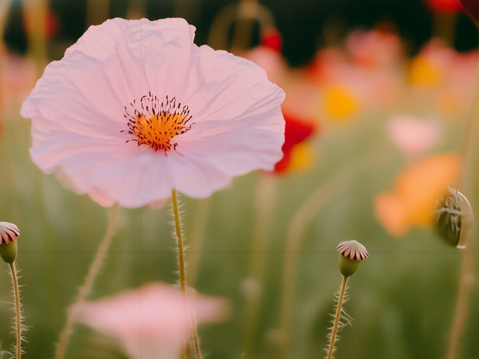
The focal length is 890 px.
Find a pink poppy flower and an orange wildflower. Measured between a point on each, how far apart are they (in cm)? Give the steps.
Pink poppy flower: pixel (152, 114), depth ≈ 26.8 cm
Orange wildflower: pixel (416, 193), depth ≈ 39.3 cm
Offset across the image ≈ 12.3 cm
Depth offset = 39.3 − 26.8 = 12.5 cm
Distance = √(offset across the image² + depth offset²) = √(12.3² + 12.5²) = 17.5 cm
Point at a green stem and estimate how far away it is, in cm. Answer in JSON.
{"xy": [462, 293], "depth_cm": 35.0}
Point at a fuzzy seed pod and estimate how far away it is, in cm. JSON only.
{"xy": [454, 218], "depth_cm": 29.9}
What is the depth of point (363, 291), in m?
0.423
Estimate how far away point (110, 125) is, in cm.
26.8
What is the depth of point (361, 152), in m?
0.516
